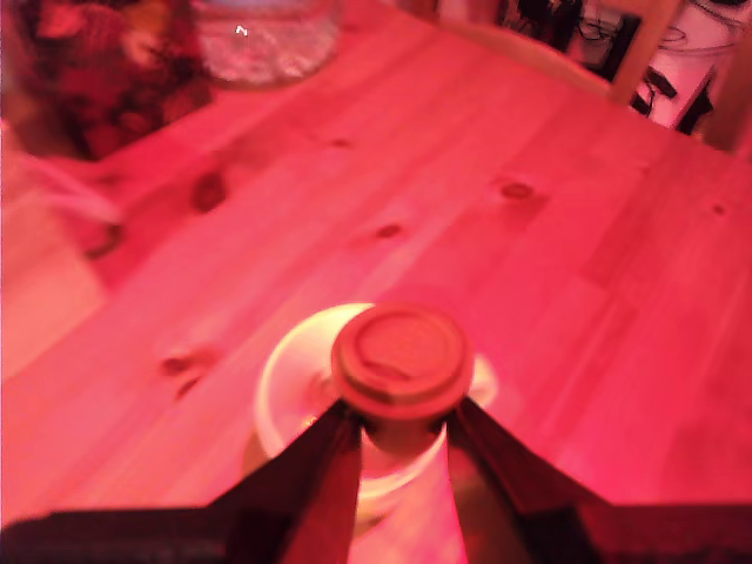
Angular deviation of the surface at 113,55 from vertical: 4 deg
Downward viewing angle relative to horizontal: 54 deg
